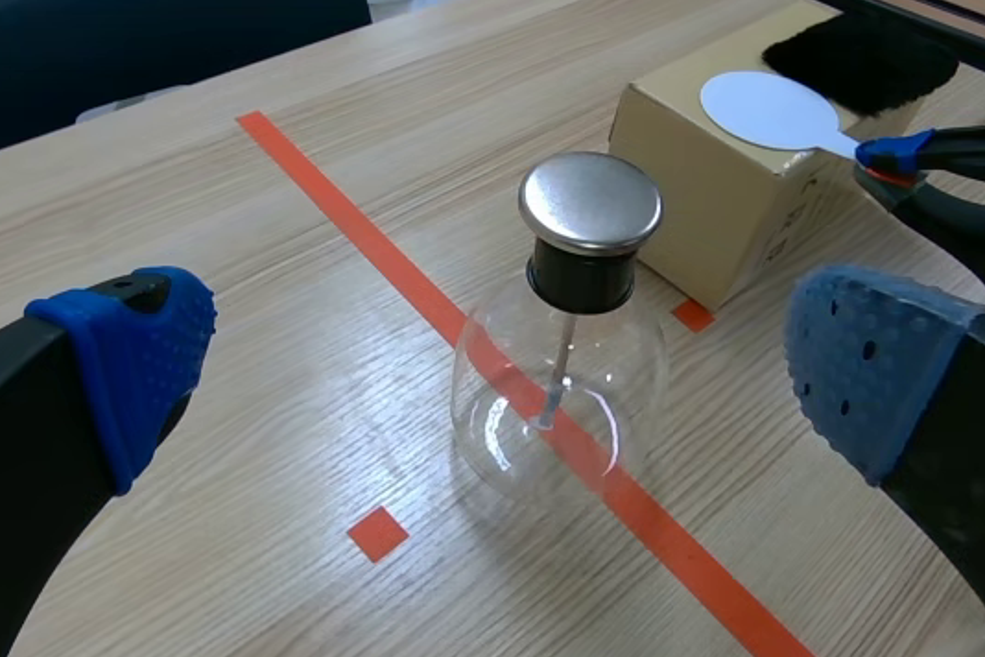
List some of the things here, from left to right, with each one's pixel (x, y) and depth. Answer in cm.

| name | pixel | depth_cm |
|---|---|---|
| clear glass bottle | [559, 373] | 28.1 |
| beige cardboard box | [733, 207] | 36.8 |
| black fluffy brush | [864, 65] | 39.3 |

